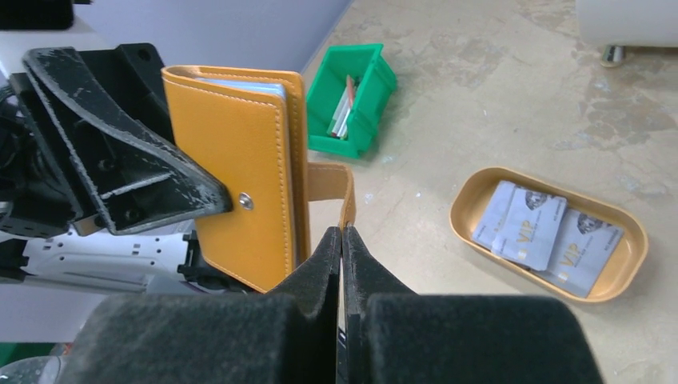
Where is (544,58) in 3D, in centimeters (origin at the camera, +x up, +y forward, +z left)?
(19.3, 47.7, -27.6)

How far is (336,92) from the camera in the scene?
642 mm

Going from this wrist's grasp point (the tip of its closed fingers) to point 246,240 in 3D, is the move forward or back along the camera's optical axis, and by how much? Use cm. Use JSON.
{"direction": "forward", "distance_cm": 1.9}

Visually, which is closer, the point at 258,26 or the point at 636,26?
the point at 636,26

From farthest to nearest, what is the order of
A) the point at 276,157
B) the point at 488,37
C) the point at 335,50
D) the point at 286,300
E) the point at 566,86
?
the point at 335,50 → the point at 488,37 → the point at 566,86 → the point at 276,157 → the point at 286,300

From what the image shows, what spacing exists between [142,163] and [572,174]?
441 millimetres

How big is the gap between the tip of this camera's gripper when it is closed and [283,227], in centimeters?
2.5

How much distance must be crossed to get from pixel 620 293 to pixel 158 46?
0.77m

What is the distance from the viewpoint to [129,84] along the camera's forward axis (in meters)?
0.20

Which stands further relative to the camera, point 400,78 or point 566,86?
point 400,78

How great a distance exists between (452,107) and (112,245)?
1.735ft

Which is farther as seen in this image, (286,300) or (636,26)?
(636,26)

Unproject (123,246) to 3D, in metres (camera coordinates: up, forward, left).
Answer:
(-0.068, 0.477, 0.308)

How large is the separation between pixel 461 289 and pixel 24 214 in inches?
17.34

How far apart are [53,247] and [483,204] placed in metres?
0.56

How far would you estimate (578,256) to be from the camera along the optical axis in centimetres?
37.3

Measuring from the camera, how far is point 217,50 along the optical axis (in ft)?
2.26

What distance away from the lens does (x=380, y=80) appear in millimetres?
569

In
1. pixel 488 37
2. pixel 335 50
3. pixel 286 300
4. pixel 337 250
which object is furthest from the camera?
pixel 335 50

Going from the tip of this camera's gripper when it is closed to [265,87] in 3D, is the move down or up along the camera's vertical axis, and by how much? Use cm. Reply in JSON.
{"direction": "up", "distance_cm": 5.7}

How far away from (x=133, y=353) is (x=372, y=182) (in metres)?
0.54

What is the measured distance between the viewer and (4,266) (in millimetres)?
429

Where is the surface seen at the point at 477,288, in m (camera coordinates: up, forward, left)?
(-0.111, 0.425, -0.162)

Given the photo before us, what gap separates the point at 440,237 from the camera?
472 millimetres

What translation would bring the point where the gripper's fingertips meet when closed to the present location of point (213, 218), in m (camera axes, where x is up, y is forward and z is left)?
(0.004, 0.027, 0.066)

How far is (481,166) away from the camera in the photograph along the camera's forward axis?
47.4 cm

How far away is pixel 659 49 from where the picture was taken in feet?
1.33
